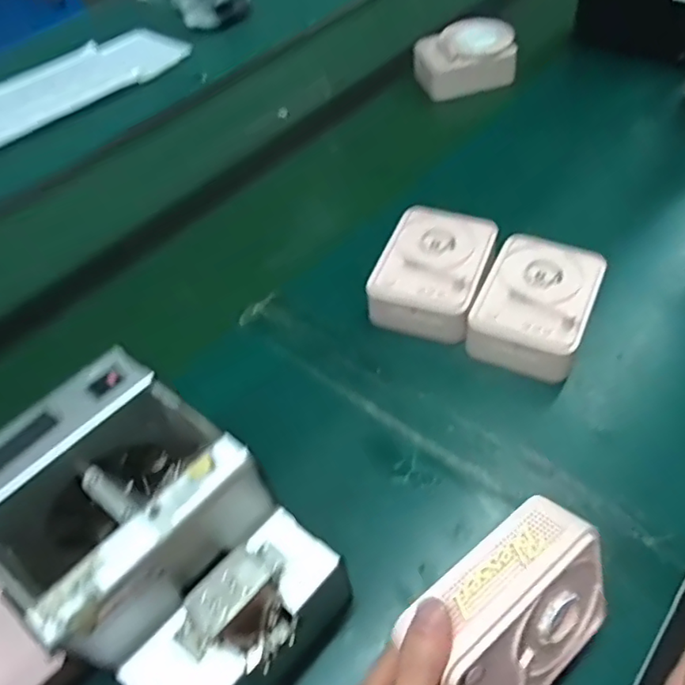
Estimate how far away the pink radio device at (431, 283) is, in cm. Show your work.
Edges: (448, 211), (407, 334)
True size ≈ 12.6 cm
Size in pixels = √((448 - 407)² + (334 - 211)²) = 130 px
Focal length ≈ 580 px
Distance from the camera = focal length × true size / size in pixels = 580 × 12.6 / 130 = 56.2 cm
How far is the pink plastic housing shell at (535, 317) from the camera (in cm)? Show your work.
Edges: (554, 242), (510, 371)
True size ≈ 12.6 cm
Size in pixels = √((554 - 510)² + (371 - 242)²) = 136 px
Distance from the camera = focal length × true size / size in pixels = 580 × 12.6 / 136 = 53.7 cm
